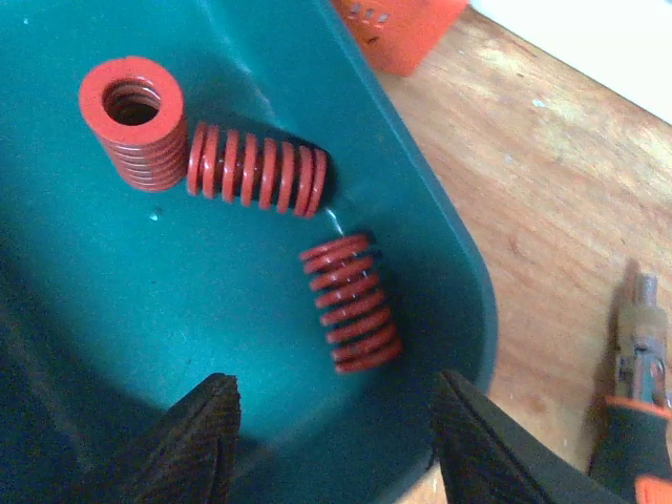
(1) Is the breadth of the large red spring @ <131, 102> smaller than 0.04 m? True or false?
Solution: True.
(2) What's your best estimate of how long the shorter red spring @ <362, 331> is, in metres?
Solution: 0.051 m.
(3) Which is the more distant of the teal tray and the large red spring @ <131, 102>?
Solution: The teal tray.
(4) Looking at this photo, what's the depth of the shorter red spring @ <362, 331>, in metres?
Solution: 0.158 m.
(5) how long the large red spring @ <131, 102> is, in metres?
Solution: 0.051 m.
